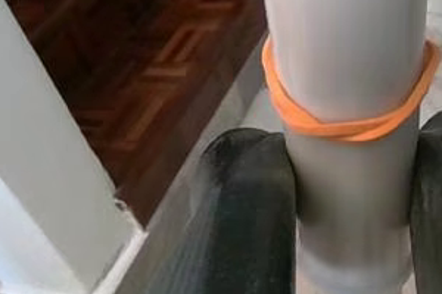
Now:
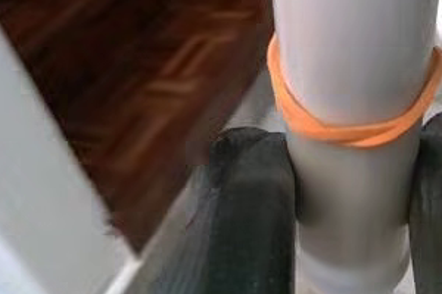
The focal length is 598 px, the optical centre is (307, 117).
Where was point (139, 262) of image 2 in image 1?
[145, 233]
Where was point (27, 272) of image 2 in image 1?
[45, 241]
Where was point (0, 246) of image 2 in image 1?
[20, 217]
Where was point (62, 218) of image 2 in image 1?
[74, 191]
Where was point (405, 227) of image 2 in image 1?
on the gripper
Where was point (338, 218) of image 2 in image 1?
on the gripper
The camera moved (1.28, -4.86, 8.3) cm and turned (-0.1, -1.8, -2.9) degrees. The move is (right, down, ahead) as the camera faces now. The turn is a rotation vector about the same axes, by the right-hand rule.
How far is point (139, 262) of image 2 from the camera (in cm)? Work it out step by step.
In image 1: (145, 233)
Lens distortion: small
Without the rotation = (145, 233) rotated by (0.1, 1.8, 2.9) degrees = (159, 223)
Disparity in y = 223 - 262 = -39 px
Pixels from centre = 223 - 117 = 106 px
Depth = (focal length * move down - pixels from centre * move ahead) / disparity = (598 * (-4.86) - 106 * 8.3) / (-39) = (-2906.28 - 879.8) / (-39) = -3786.08 / (-39) = 97.1 cm
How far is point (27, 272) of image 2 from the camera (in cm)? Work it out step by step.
In image 1: (45, 241)
Lens distortion: small
Without the rotation = (45, 241) rotated by (0.1, 1.8, 2.9) degrees = (61, 226)
Disparity in y = 226 - 272 = -46 px
Pixels from centre = 226 - 117 = 109 px
Depth = (focal length * move down - pixels from centre * move ahead) / disparity = (598 * (-4.86) - 109 * 8.3) / (-46) = (-2906.28 - 904.7) / (-46) = -3810.98 / (-46) = 82.8 cm
